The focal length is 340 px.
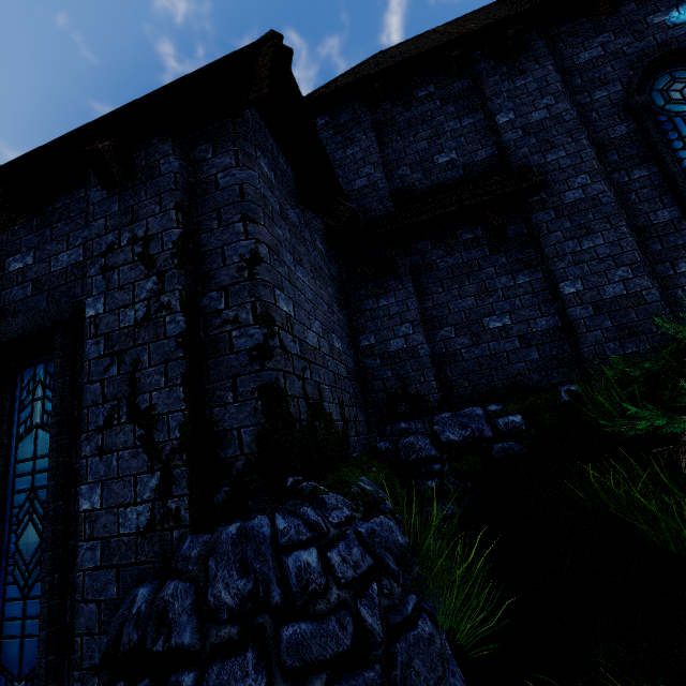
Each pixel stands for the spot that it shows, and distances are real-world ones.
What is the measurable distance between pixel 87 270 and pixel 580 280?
18.6ft

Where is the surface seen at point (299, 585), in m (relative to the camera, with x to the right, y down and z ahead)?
(-0.22, 1.23, 1.73)

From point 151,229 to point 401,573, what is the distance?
10.5 feet

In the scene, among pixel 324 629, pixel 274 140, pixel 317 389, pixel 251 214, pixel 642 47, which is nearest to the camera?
pixel 324 629

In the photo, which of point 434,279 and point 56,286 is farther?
point 434,279

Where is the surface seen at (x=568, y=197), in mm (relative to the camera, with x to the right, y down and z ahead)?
(3225, -2076, 4902)

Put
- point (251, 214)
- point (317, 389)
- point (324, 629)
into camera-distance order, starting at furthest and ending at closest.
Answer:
point (317, 389) > point (251, 214) > point (324, 629)

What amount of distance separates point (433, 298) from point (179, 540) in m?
4.45

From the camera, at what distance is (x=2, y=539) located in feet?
9.87

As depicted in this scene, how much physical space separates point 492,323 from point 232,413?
4.00 metres

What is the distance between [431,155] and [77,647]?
714 centimetres

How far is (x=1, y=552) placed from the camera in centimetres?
298

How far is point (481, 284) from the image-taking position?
519 cm

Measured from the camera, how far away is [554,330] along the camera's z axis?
4.77 m

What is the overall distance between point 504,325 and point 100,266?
192 inches

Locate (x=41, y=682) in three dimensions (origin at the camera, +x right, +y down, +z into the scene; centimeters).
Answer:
(-207, 232, 235)

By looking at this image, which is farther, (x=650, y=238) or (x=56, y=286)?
(x=650, y=238)

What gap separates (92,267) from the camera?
117 inches

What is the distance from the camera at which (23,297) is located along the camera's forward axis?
11.4ft

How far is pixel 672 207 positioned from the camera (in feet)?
15.4

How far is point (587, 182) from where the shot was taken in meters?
4.88

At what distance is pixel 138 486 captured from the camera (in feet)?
7.75
